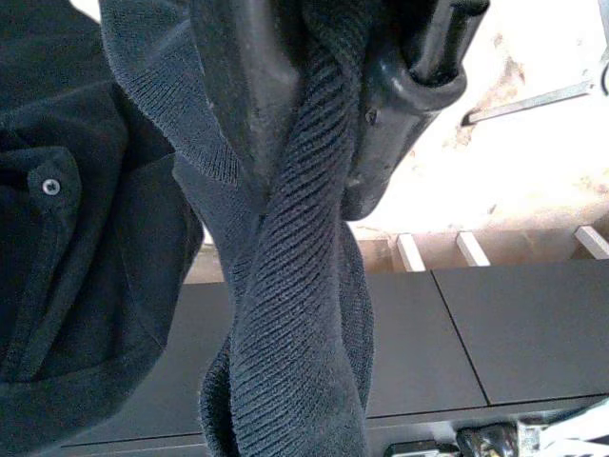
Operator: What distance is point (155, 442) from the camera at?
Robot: About 0.571 m.
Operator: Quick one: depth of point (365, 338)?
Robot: About 0.108 m.
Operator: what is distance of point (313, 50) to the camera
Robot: About 0.054 m.
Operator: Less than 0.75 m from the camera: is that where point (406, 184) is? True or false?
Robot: False.
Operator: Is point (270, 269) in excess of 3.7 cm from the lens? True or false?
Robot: True.
